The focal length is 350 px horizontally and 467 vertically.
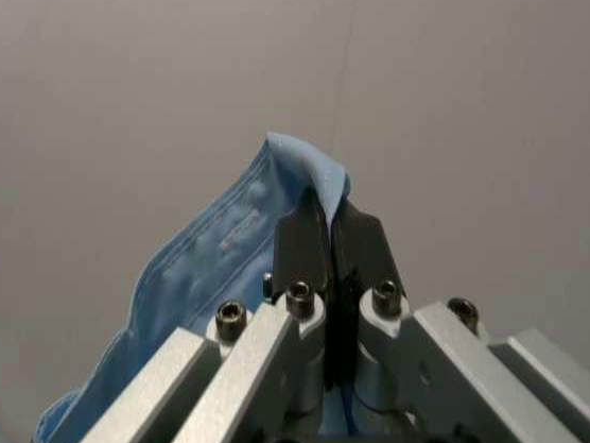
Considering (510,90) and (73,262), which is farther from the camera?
(73,262)

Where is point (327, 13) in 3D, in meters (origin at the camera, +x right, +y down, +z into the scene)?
(0.066, -0.319, 0.699)

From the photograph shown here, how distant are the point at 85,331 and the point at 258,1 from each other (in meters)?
0.701

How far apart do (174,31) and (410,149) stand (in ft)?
2.103

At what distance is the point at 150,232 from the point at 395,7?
617 mm

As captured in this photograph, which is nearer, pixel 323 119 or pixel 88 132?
pixel 323 119

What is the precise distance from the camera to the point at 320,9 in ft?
2.320

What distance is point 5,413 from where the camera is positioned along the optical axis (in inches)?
33.53

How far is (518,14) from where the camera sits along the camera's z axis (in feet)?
1.798

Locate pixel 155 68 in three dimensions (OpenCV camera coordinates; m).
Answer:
(-0.358, -0.294, 0.866)

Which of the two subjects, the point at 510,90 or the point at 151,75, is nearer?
the point at 510,90

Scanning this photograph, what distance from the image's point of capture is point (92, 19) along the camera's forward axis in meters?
1.019

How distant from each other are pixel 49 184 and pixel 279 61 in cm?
70.7

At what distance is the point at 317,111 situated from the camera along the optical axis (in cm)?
66.4

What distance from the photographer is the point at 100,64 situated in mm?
962

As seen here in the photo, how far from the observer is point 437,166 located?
55.5 centimetres

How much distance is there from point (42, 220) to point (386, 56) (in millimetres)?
952

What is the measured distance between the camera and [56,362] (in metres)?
0.813

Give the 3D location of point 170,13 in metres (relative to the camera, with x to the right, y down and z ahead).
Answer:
(-0.328, -0.410, 0.887)

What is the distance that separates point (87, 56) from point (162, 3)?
0.286 meters

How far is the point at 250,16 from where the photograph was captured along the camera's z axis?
0.777m
